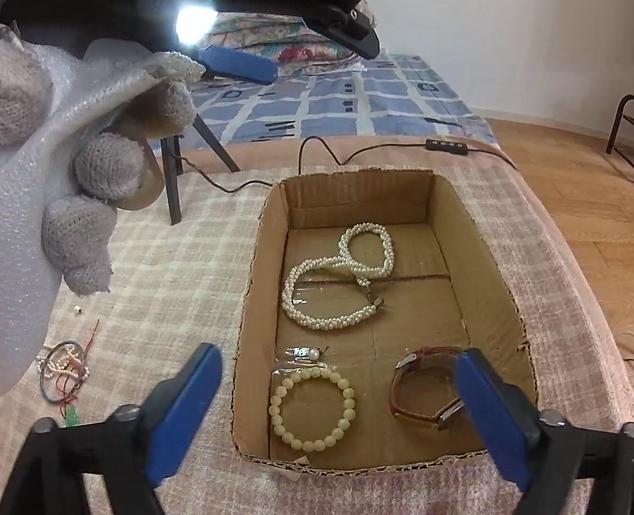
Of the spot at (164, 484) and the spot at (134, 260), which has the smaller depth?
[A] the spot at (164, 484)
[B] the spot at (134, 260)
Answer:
A
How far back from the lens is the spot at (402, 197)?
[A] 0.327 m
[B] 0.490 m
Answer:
A
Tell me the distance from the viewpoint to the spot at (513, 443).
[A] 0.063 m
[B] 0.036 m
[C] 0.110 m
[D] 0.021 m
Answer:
A
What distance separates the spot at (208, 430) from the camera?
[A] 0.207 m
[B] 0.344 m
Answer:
A
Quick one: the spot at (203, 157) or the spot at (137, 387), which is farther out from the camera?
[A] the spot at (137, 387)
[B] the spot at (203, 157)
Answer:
B
